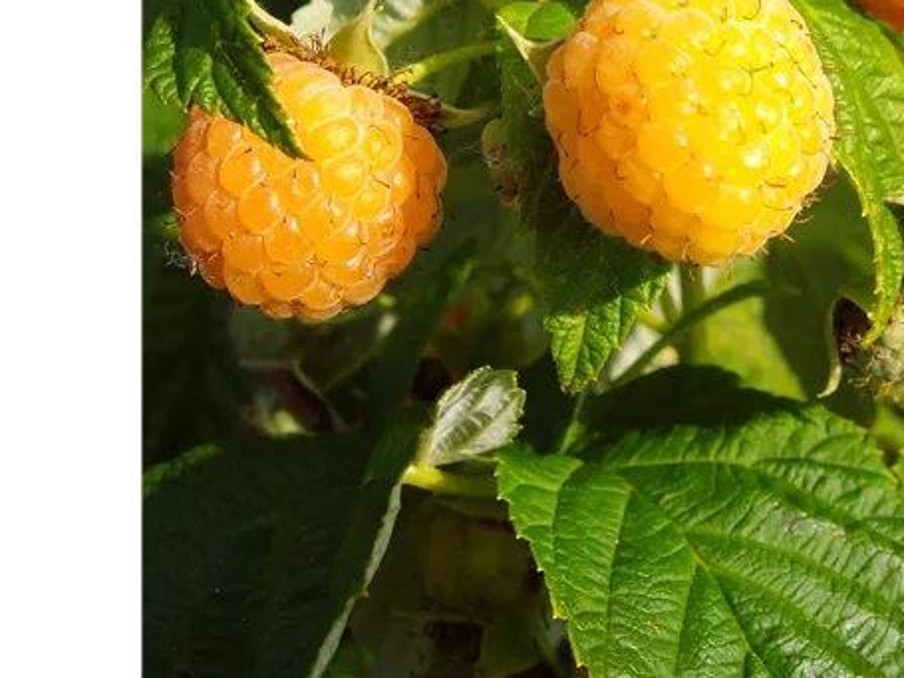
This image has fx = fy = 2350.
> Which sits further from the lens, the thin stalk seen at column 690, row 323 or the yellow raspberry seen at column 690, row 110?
The thin stalk.
